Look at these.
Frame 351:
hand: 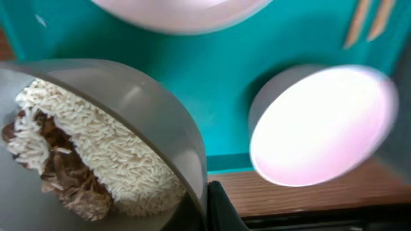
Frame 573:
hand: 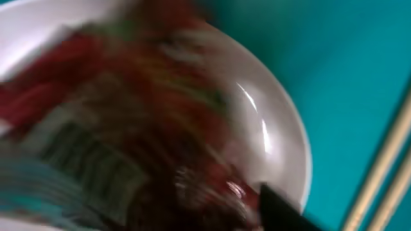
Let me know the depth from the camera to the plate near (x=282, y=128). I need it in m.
0.103 m
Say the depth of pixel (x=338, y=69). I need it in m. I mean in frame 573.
0.105 m
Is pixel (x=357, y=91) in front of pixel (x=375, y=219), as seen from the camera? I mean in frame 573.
yep
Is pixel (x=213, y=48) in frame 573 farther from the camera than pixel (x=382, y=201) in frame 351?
nope
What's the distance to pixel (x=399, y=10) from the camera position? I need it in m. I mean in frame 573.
0.093 m
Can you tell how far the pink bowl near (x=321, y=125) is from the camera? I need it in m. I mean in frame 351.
0.177 m
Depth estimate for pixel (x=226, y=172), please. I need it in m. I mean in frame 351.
0.252 m
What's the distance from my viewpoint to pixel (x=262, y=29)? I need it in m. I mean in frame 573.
0.096 m
